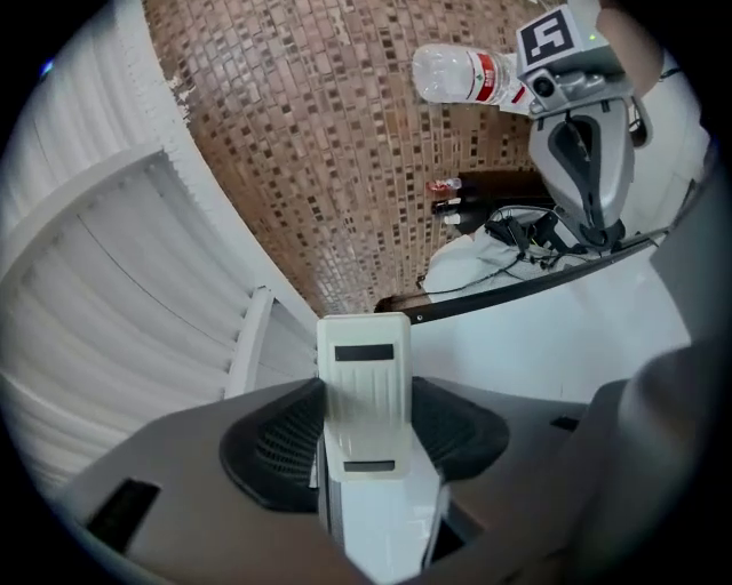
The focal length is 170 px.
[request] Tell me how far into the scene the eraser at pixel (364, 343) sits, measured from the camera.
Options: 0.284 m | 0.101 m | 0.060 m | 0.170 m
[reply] 0.101 m
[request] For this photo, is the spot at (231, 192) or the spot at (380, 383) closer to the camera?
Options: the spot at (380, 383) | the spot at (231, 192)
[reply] the spot at (380, 383)
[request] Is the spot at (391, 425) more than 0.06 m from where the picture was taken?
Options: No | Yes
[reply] Yes
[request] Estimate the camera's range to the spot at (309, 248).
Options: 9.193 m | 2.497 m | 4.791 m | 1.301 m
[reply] 1.301 m
